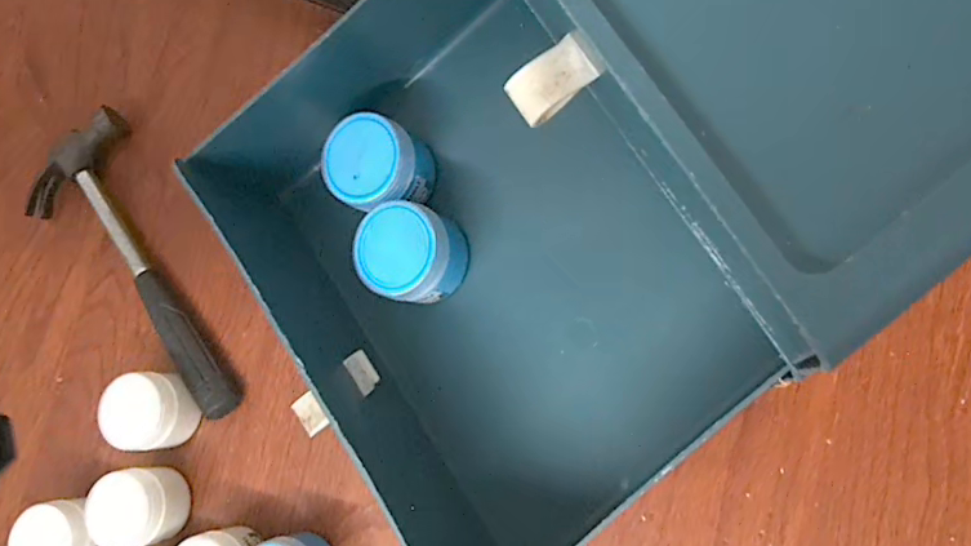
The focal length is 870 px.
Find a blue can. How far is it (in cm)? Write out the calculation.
Pixel: (378, 168)
Opposite edges: (323, 146), (432, 182)
Span in pixels = √((432 - 323)² + (182 - 146)²) = 115 px
True span ≈ 4.3 cm
Depth = focal length × true span / span in pixels = 870 × 4.3 / 115 = 32.5 cm
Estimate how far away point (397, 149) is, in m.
0.332
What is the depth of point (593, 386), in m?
0.345
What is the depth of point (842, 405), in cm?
38.0
